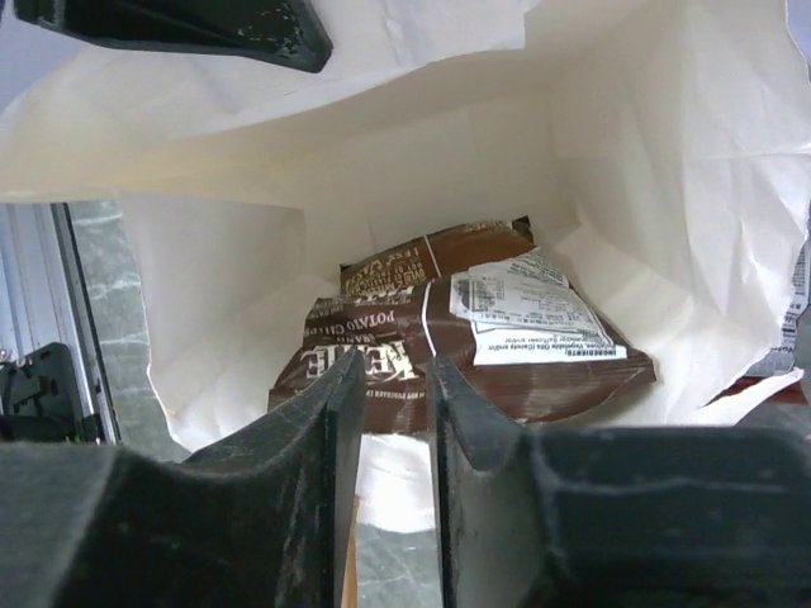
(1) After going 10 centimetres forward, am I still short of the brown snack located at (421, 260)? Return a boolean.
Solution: true
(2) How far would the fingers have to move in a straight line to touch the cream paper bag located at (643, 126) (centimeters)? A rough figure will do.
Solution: 15
